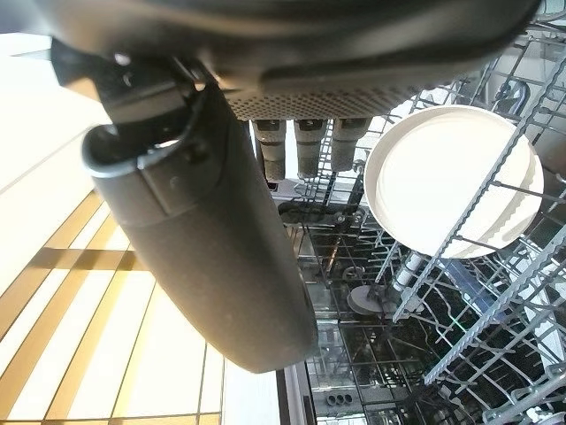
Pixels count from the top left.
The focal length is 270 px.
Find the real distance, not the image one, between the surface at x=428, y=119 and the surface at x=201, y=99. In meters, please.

~0.398m

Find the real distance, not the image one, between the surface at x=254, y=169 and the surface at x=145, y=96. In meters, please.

~0.026m

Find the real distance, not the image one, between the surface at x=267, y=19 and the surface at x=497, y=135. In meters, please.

~0.408m

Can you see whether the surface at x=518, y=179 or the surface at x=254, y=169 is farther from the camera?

the surface at x=518, y=179

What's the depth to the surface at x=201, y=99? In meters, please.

~0.054m

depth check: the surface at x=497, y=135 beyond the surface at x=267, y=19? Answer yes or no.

yes

